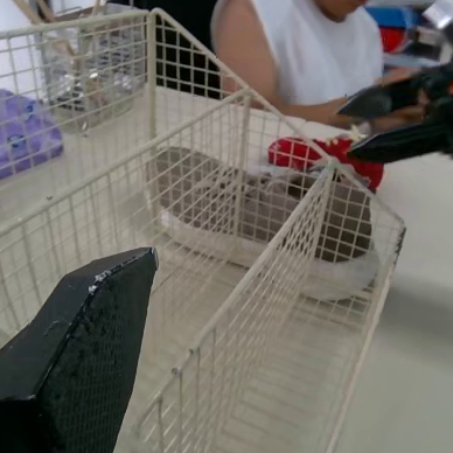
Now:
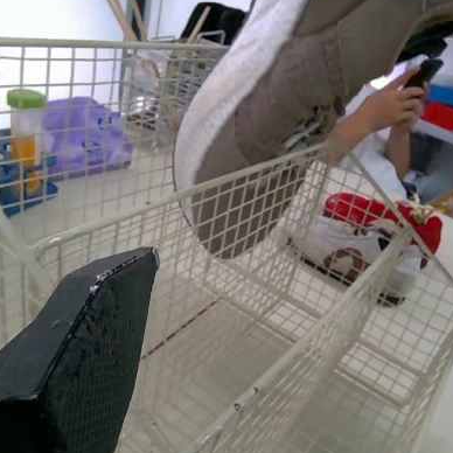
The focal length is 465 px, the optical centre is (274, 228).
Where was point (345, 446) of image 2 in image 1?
[313, 378]
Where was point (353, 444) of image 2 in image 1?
[320, 374]
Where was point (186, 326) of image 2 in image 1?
hidden
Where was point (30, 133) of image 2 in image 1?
out of view
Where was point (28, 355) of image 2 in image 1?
on the gripper
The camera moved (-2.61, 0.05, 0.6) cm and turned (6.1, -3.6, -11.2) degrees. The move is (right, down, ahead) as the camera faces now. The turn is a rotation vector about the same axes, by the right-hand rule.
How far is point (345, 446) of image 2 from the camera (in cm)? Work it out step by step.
In image 1: (313, 378)
Lens distortion: small
With the camera's turn undone = (313, 378) rotated by (-6.1, 3.6, 11.2) degrees = (308, 443)
Shift in x = 308 − 345 = -37 px
Pixels from centre = 308 − 274 = 34 px
Depth = (focal length × move right − pixels from centre × move ahead) ÷ shift = (465 × (-2.61) − 34 × 0.6) ÷ (-37) = (-1213.65 − 20.4) ÷ (-37) = -1234.05 ÷ (-37) = 33.4 cm
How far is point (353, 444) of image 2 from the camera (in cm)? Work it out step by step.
In image 1: (320, 374)
Lens distortion: small
With the camera's turn undone = (320, 374) rotated by (-6.1, 3.6, 11.2) degrees = (316, 441)
Shift in x = 316 − 353 = -37 px
Pixels from centre = 316 − 274 = 42 px
Depth = (focal length × move right − pixels from centre × move ahead) ÷ shift = (465 × (-2.61) − 42 × 0.6) ÷ (-37) = (-1213.65 − 25.2) ÷ (-37) = -1238.85 ÷ (-37) = 33.5 cm
